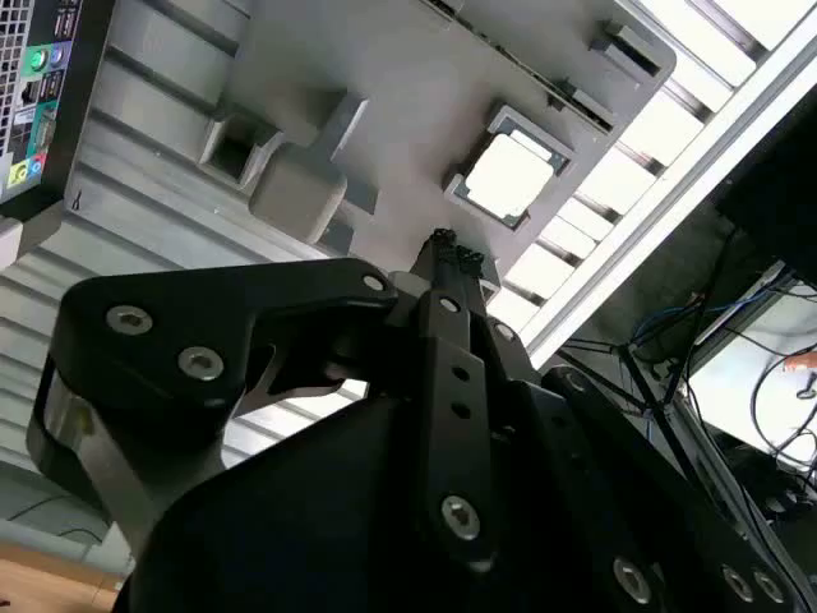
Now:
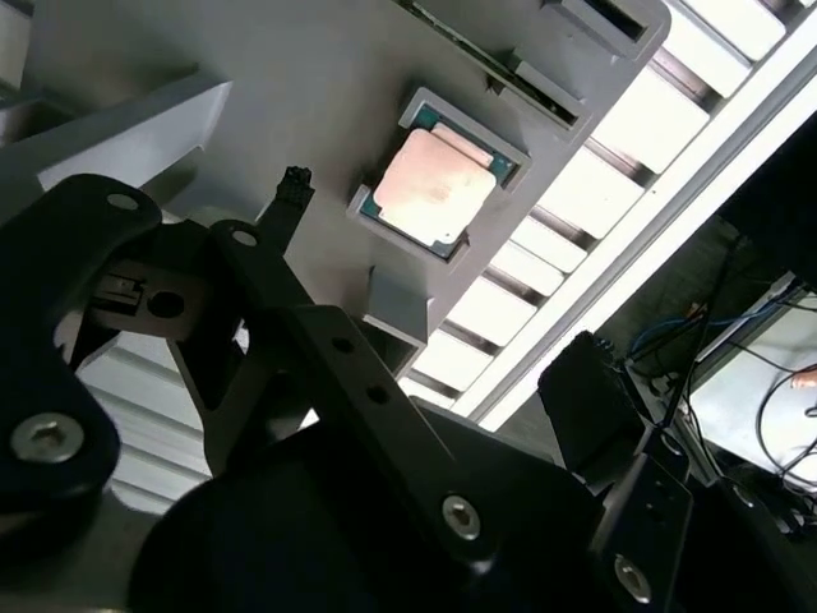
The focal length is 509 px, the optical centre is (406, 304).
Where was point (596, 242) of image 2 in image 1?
[620, 217]
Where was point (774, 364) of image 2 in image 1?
[767, 348]
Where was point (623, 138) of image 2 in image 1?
[640, 140]
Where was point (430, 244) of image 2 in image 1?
[503, 217]
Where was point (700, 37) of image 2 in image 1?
[696, 70]
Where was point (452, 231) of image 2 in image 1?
[520, 207]
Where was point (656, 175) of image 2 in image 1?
[665, 167]
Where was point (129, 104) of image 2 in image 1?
[334, 117]
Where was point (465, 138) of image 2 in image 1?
[532, 140]
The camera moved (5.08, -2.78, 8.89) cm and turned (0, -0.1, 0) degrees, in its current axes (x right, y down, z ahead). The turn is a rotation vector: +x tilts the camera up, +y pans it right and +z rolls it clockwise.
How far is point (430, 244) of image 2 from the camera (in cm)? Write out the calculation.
Same point in image 1: (503, 217)
Lens distortion: small
Without the rotation = (503, 217) rotated by (0, 0.1, 0) degrees = (504, 217)
Disparity in x = 504 - 430 = 74 px
Pixels from centre = 504 - 406 = 98 px
Depth = (focal length · move right - pixels from centre · move ahead) / disparity = (509 · 5.08 - 98 · 8.89) / 74 = (2585.72 - 871.22) / 74 = 1714.5 / 74 = 23.2 cm
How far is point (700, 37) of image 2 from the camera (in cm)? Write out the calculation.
Same point in image 1: (696, 70)
Lens distortion: small
Without the rotation = (696, 70) rotated by (0, 0.1, 0) degrees = (697, 70)
Disparity in y = 70 - 37 = 33 px
Pixels from centre = 70 - 304 = -234 px
Depth = (focal length · move down - pixels from centre · move ahead) / disparity = (509 · (-2.78) - (-234) · 8.89) / 33 = (-1415.02 - (-2080.26)) / 33 = 665.24 / 33 = 20.2 cm
